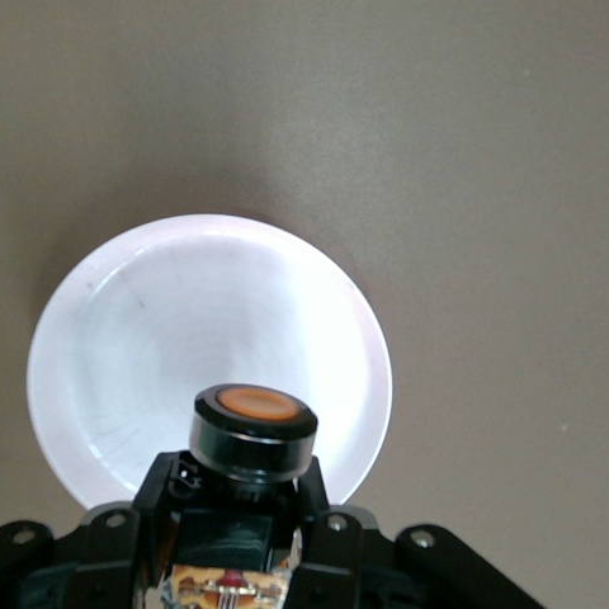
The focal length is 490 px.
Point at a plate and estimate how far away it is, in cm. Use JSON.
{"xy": [189, 303], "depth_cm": 24.5}
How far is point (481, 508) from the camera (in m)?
0.28
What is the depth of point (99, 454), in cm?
26.2
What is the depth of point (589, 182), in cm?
24.3
